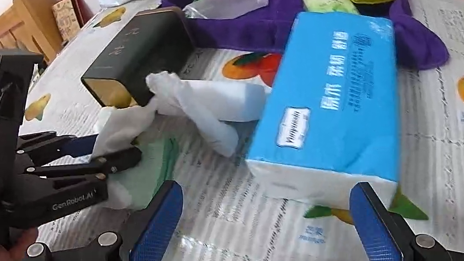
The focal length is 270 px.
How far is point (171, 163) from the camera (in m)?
0.23
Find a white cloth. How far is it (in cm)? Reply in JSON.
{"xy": [120, 123], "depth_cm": 21.7}
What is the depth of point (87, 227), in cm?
19.5
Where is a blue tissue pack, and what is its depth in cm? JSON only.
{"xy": [332, 96], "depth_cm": 16.4}
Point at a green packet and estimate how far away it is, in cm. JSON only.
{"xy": [327, 4], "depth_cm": 28.7}
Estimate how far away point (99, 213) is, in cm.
20.4
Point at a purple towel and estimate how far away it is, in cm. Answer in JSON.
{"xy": [283, 13], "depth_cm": 33.5}
